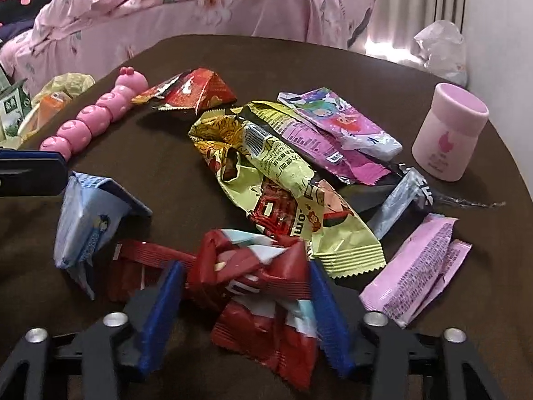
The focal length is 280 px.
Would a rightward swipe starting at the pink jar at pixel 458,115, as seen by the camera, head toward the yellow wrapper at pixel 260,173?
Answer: no
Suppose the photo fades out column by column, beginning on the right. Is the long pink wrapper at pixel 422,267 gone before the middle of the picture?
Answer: yes
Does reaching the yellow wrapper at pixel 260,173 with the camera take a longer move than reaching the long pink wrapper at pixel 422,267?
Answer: yes
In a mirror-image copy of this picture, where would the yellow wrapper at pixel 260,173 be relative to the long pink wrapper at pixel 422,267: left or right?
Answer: right
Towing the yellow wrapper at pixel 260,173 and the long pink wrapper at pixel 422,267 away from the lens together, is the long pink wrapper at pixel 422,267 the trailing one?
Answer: yes
